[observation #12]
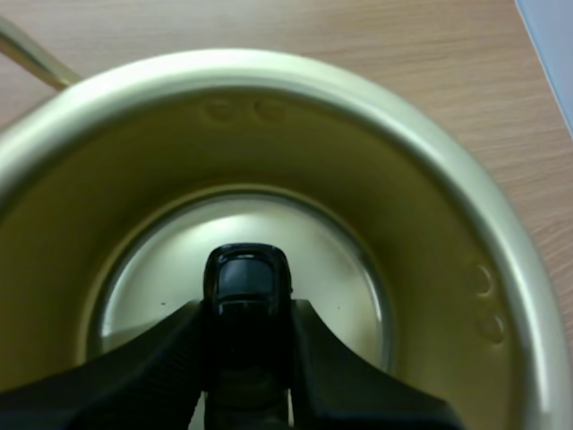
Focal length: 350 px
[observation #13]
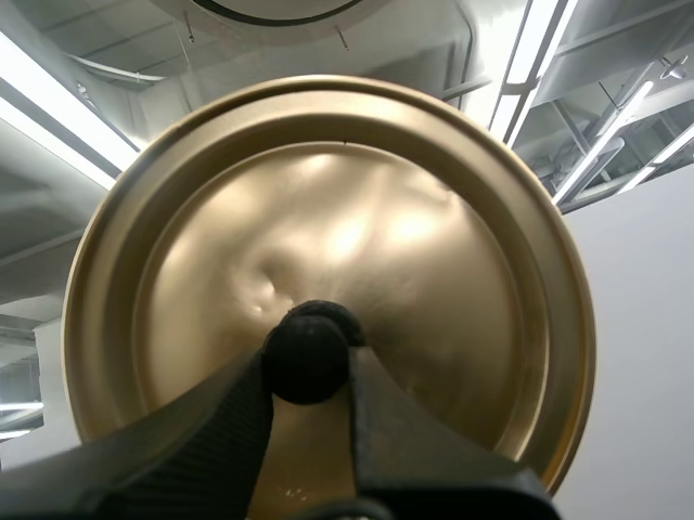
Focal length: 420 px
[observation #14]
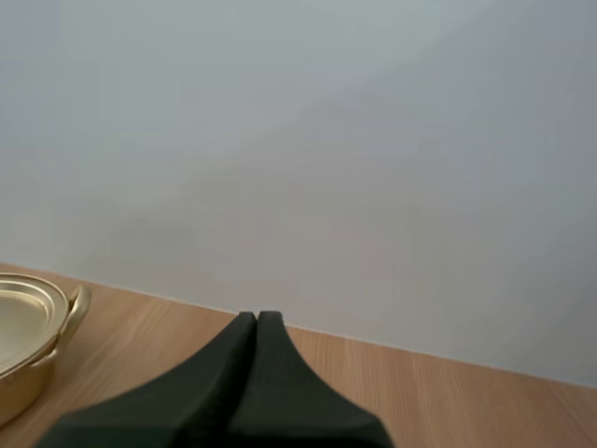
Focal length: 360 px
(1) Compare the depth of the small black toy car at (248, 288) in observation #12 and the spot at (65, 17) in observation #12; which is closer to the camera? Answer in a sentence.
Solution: I'd say the small black toy car at (248, 288) in observation #12.
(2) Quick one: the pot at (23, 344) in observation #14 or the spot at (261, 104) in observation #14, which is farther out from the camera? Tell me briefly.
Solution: The spot at (261, 104) in observation #14, by depth.
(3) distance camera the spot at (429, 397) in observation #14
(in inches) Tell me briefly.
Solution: The depth is 15.5 inches.
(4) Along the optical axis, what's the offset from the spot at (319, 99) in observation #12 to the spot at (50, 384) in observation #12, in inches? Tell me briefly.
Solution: My estimate is -1.5 inches.
